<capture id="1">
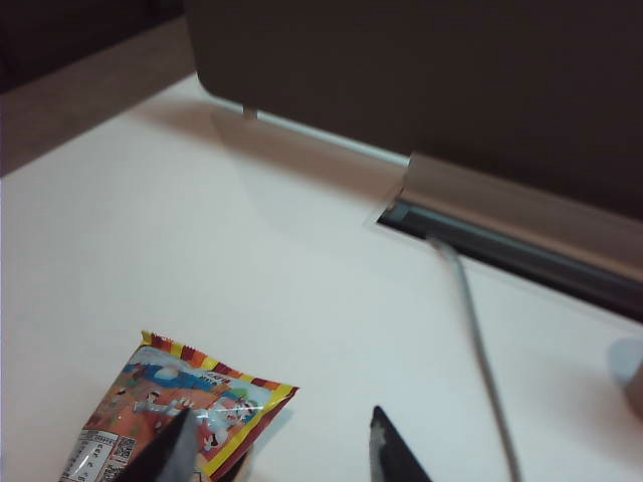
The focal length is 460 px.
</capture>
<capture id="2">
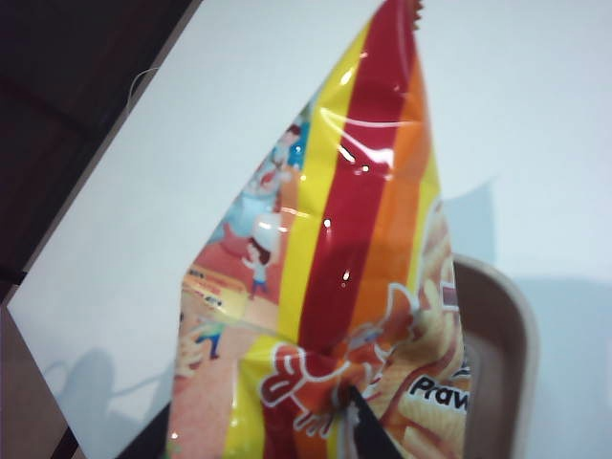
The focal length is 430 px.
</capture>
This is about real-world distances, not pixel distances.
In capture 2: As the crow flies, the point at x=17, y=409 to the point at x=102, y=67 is 170.4 cm.
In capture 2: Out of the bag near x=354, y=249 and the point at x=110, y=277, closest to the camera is the bag near x=354, y=249.
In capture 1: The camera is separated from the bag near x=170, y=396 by 30.8 cm.
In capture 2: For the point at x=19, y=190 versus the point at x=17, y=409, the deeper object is the point at x=19, y=190.
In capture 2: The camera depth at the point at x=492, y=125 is 27.5 cm.
